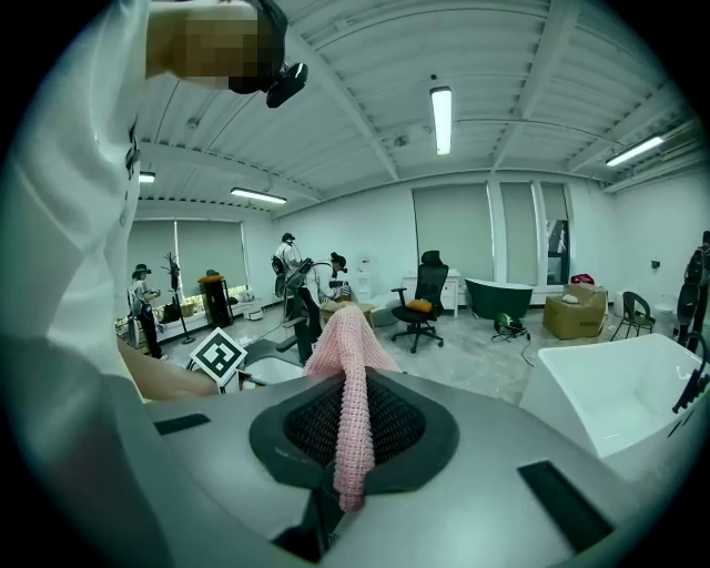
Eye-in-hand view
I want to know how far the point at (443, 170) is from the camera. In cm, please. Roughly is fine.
259 cm
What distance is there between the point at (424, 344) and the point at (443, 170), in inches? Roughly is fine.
121 in
